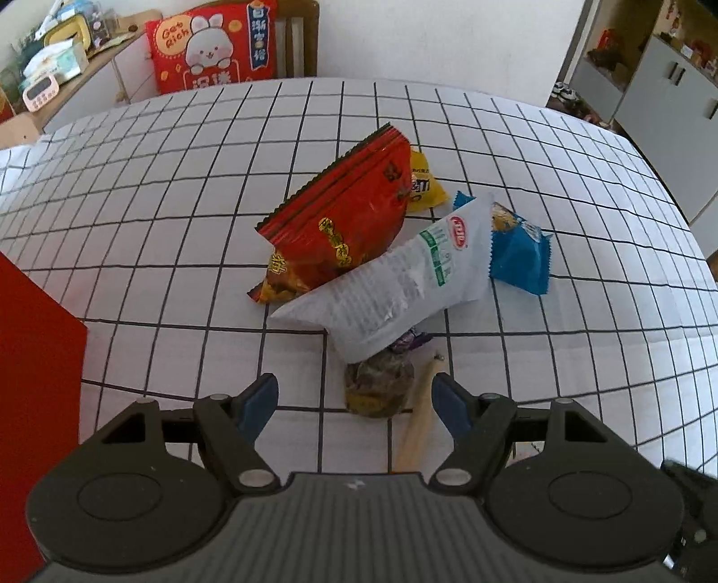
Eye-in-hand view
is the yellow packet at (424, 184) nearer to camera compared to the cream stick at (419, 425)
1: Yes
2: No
2
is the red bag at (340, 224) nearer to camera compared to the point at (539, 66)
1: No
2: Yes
2
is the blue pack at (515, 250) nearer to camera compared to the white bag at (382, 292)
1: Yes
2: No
2
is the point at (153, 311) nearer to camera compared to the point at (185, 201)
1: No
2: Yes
2
